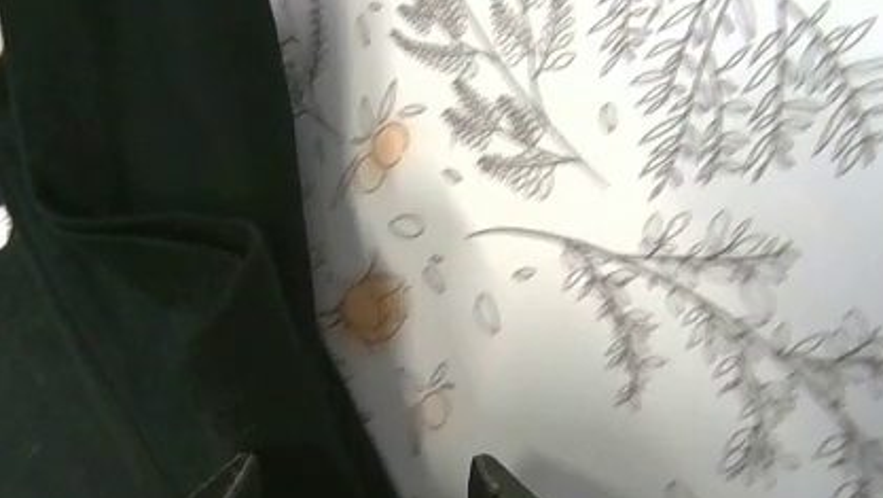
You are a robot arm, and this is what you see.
1. How far in front of the tool tip does the black cloth at pixel x=138, y=329 sit along the gripper's axis, ignoring sideways offset in millimeters?
Around 54 millimetres
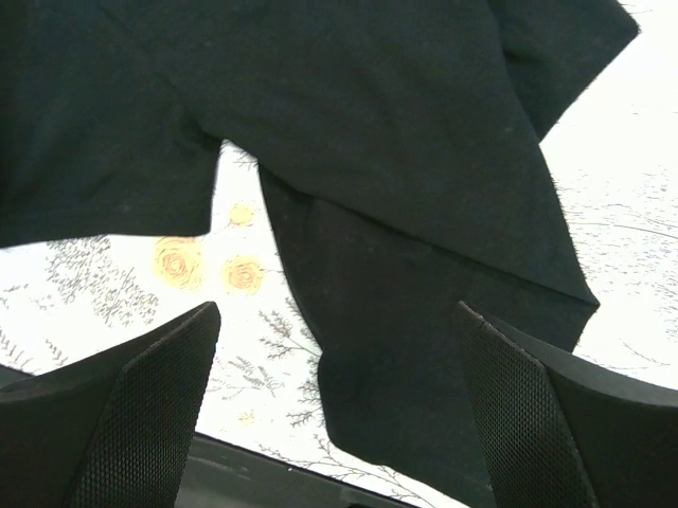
2. How far in front of the tool tip does the black cloth at pixel x=394, y=122 sit along the gripper's axis, ignoring sideways offset in millimeters?
Around 126 millimetres
